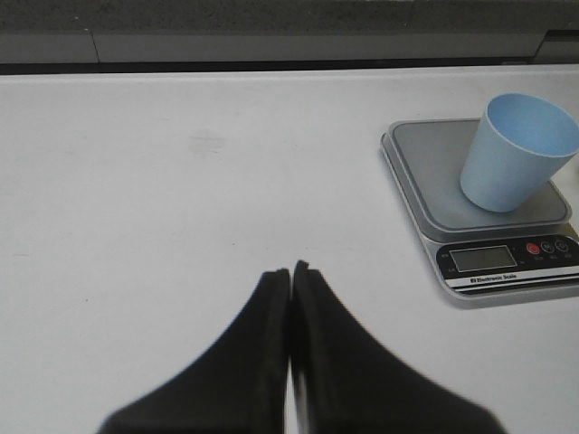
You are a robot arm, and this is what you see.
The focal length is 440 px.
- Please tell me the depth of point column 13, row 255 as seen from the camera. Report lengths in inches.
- 14.7 in
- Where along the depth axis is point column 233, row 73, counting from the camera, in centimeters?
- 56.9 cm
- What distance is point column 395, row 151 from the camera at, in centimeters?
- 44.8 cm
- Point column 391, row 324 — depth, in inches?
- 14.2 in
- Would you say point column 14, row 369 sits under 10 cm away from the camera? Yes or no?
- no
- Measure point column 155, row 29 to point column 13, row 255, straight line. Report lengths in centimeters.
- 28.8 cm
